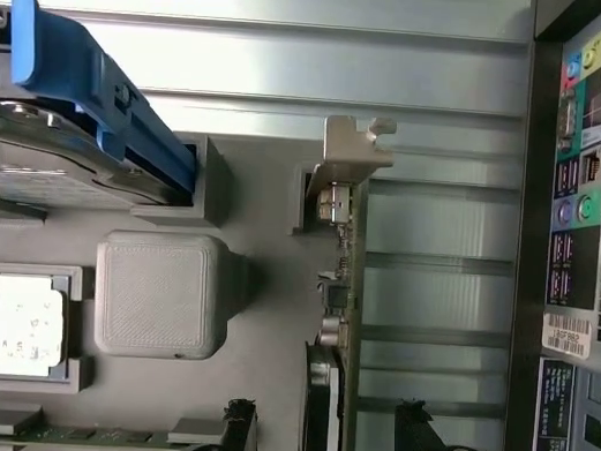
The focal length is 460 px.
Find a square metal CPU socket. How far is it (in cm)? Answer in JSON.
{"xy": [29, 312], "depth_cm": 22.5}
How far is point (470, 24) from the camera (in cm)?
24.2
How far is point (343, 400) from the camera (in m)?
0.167
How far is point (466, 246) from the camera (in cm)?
24.6
